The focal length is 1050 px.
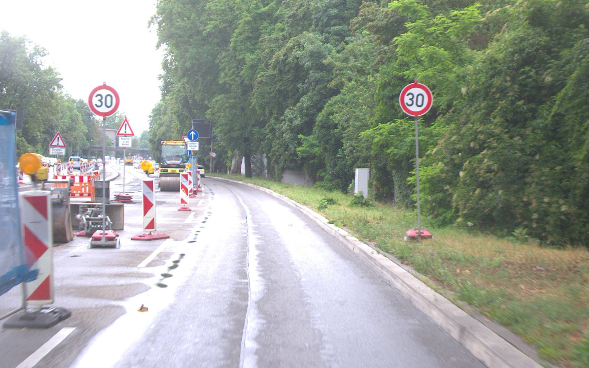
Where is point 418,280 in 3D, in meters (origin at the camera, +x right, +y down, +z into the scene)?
(1.58, 1.24, 13.13)

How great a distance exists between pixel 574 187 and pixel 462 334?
1252 centimetres

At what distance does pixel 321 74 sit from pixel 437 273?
51.3m

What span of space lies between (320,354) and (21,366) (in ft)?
7.72

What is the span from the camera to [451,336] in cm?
959

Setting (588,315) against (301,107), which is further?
(301,107)

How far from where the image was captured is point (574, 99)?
73.9 ft

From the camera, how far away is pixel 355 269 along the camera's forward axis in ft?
51.5

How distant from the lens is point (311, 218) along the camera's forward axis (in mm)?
30245

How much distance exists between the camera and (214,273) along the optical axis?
14.9m

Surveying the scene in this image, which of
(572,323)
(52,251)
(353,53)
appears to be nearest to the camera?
(572,323)

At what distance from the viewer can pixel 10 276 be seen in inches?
382

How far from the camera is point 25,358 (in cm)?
822

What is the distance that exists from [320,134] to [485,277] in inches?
1974

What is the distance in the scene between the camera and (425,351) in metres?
8.76

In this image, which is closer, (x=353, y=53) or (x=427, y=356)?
(x=427, y=356)

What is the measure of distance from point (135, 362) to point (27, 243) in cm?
238

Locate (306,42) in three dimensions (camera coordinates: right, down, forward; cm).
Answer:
(89, -876, 6733)

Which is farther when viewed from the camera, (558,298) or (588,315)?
(558,298)

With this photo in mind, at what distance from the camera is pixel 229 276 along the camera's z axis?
14.4 metres

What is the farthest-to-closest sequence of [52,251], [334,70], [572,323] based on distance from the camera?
[334,70]
[52,251]
[572,323]

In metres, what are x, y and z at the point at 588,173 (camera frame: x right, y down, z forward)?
(5.90, -0.13, 20.91)

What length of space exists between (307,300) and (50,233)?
3245mm
